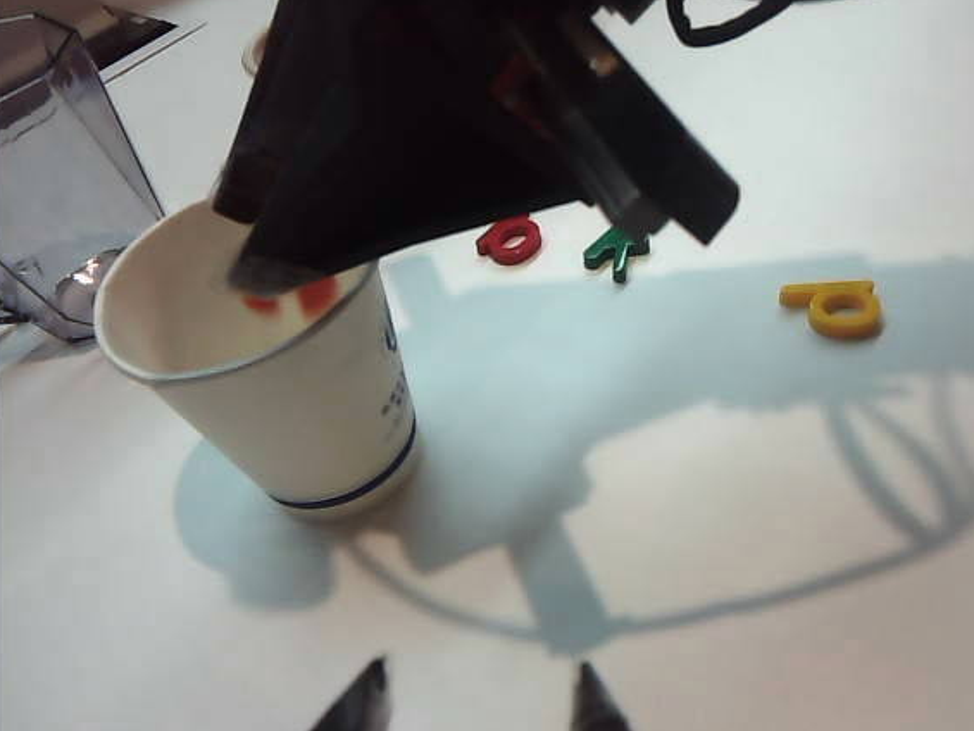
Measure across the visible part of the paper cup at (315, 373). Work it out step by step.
Actual size ~ 10.0 cm
Opposite edges: (146, 232), (415, 457)
Apparent size = sqrt((415 - 146)**2 + (457 - 232)**2) = 351 px
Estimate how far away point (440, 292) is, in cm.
31.5
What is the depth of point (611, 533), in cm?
23.5
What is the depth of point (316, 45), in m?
0.167
